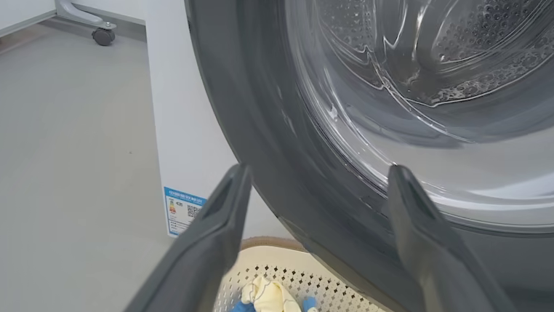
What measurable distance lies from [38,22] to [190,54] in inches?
36.30

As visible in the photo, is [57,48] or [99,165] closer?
[99,165]

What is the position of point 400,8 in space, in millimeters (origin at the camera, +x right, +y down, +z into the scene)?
(115, -138, 315)

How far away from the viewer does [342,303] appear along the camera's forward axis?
1.596 ft

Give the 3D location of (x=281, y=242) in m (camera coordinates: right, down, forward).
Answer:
(0.007, 0.108, 0.460)

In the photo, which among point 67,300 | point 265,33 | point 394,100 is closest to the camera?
point 265,33

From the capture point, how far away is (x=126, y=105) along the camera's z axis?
875mm

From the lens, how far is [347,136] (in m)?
0.376

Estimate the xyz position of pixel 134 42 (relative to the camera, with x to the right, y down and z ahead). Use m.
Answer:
(-0.440, -0.350, 1.125)

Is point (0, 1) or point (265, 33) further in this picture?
point (0, 1)

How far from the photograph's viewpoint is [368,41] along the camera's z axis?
1.101 feet

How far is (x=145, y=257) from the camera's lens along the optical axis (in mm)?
583

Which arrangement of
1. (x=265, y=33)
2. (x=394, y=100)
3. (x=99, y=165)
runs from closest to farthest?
(x=265, y=33) < (x=394, y=100) < (x=99, y=165)

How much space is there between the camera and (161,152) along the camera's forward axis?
18.33 inches

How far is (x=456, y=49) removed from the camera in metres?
0.330

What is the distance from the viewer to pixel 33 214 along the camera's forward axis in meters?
0.624

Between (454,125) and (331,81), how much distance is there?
0.452 feet

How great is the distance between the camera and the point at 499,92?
0.334 m

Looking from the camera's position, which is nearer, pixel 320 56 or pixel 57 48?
pixel 320 56

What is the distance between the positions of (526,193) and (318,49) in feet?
0.897

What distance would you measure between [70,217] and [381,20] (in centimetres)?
57.7

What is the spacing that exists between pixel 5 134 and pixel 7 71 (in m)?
0.265

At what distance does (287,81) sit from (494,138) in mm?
221
